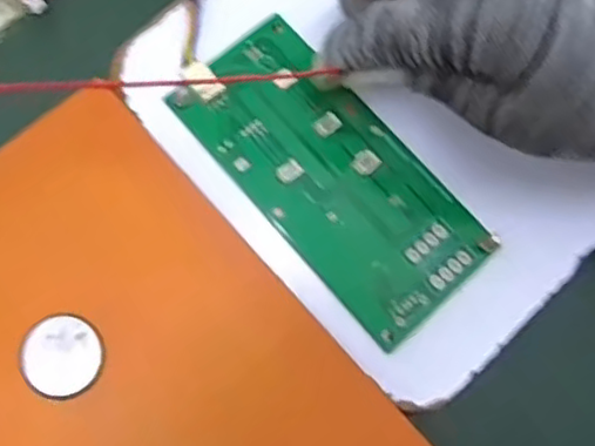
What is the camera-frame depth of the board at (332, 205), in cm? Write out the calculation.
Opposite edges: (223, 52), (445, 302)
Actual size across the line of sight: about 13.6 cm
Size in pixels = sqrt((445 - 223)^2 + (302 - 52)^2) = 334 px
Focal length: about 730 px
Depth = focal length * actual size / size in pixels = 730 * 13.6 / 334 = 29.7 cm
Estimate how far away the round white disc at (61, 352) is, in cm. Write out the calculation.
Opposite edges: (61, 314), (61, 401)
Actual size across the line of sight: about 3.2 cm
Size in pixels = 401 - 314 = 87 px
Depth = focal length * actual size / size in pixels = 730 * 3.2 / 87 = 26.9 cm
